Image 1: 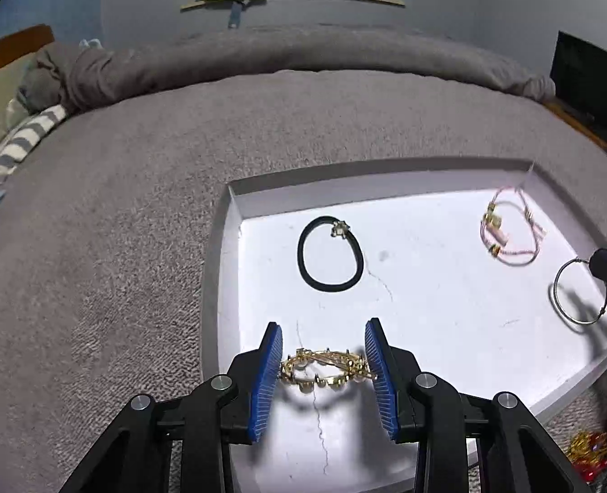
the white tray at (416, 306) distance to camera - 0.147 metres
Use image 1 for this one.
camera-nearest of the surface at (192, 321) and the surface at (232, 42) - The surface at (192, 321)
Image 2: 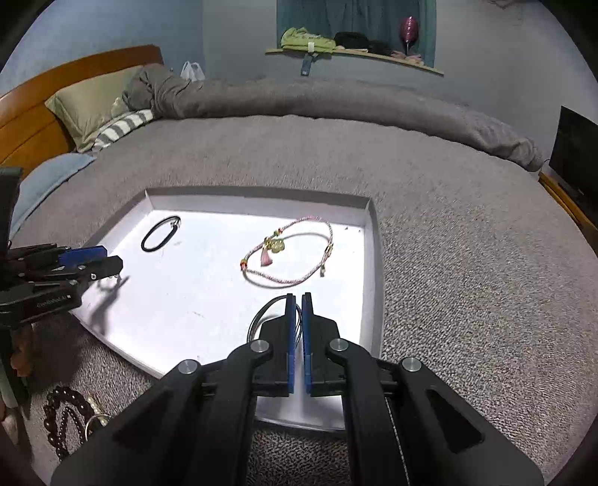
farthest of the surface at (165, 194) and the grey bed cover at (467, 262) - The surface at (165, 194)
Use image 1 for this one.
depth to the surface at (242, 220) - 0.202 metres
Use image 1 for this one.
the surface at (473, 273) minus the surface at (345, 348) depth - 0.026 metres
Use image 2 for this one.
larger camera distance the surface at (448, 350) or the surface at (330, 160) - The surface at (330, 160)
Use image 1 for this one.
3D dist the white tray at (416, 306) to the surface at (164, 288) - 0.155 metres
